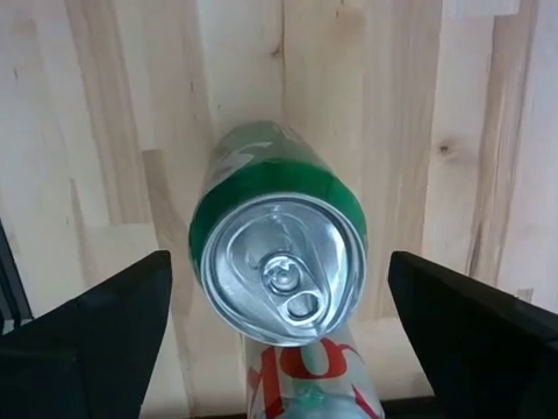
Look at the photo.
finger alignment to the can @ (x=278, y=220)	Left: 0.3cm / up: 1.1cm.
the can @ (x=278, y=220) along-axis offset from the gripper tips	1.1cm.
